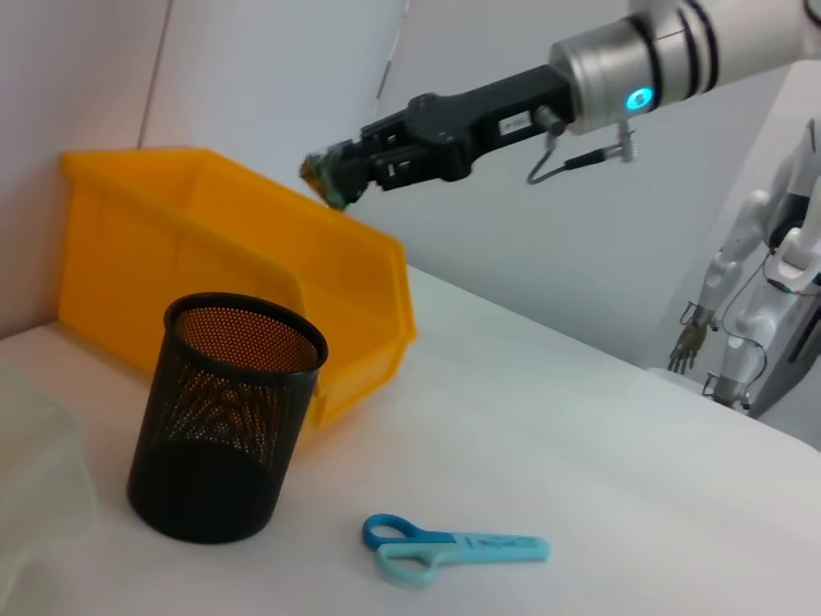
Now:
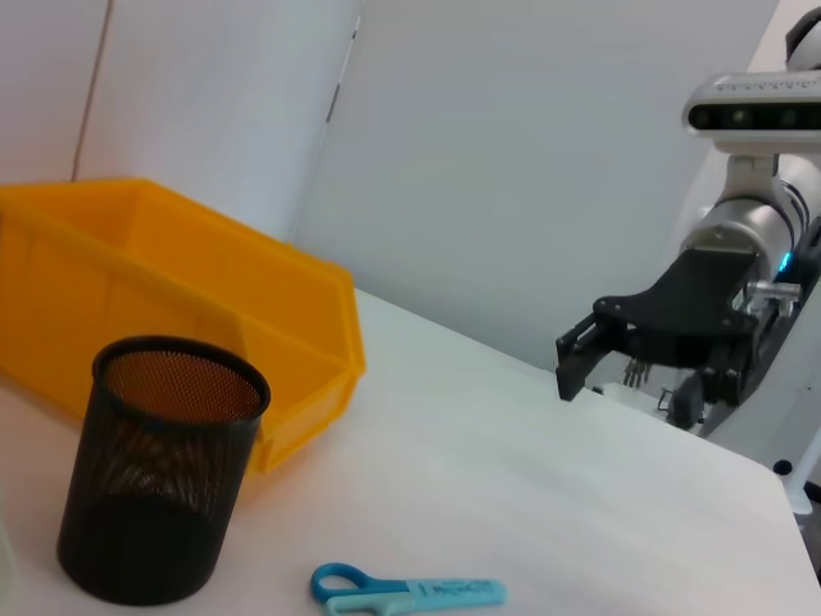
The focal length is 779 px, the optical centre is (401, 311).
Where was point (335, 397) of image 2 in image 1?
[386, 359]
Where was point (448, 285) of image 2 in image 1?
[497, 258]
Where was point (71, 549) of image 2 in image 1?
[140, 488]
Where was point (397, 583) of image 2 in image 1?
[444, 535]
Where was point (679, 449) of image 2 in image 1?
[727, 424]
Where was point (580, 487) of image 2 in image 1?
[625, 455]
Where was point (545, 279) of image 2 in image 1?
[596, 252]
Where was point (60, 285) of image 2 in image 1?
[130, 246]
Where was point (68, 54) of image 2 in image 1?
[138, 25]
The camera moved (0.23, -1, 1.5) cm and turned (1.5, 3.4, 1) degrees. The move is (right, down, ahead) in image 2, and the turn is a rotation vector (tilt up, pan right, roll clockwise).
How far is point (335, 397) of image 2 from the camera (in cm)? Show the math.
Same point in image 1: (386, 359)
Lens distortion: small
With the camera's turn undone = (386, 359) rotated by (-1.5, -3.4, -1) degrees = (341, 380)
Parallax in y = 380 − 397 = -17 px
Pixels from centre = 380 − 311 = 69 px
Depth = (focal length × move down − pixels from centre × move ahead) / parallax = (779 × (-1) − 69 × 1.5) / (-17) = (-779 − 103.5) / (-17) = -882.5 / (-17) = 51.9 cm
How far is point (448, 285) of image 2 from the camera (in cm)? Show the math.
Same point in image 1: (497, 258)
Lens distortion: small
With the camera's turn undone = (497, 258) rotated by (-1.5, -3.4, -1) degrees = (449, 277)
Parallax in y = 277 − 285 = -8 px, too small to triangulate
Depth ≈ 88.6 cm
